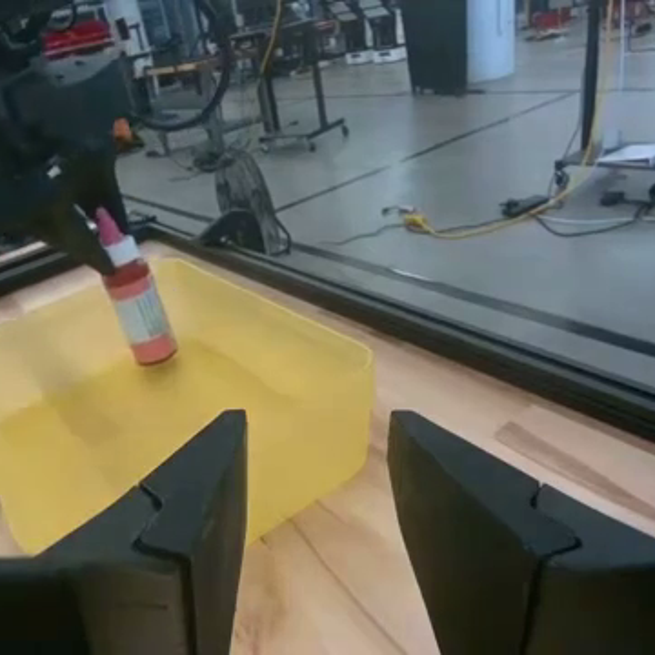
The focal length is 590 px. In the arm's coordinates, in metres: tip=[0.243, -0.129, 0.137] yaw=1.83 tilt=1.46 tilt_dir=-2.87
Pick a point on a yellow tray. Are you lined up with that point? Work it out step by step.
Yellow tray: pixel (84, 417)
Going straight down, the gripper lands: below the picture
Error right in the picture ≈ -0.164 m
Error up in the picture ≈ 0.260 m
Picture right, in the arm's axes = (cos(yaw), sin(yaw)) = (cos(1.83), sin(1.83)) = (-0.256, 0.967)
Picture up, in the arm's axes = (-sin(yaw), cos(yaw)) = (-0.967, -0.256)
Move = error right × picture right + error up × picture up = -0.164 × (-0.256, 0.967) + 0.260 × (-0.967, -0.256) = (-0.209, -0.225) m
Target = tip + move = (0.243, -0.129) + (-0.209, -0.225) = (0.034, -0.354) m
Length of the move = √((-0.209)² + (-0.225)²) = 0.307 m
Lined up (within 0.02 m)? 0.307 ≥ 0.02, so no
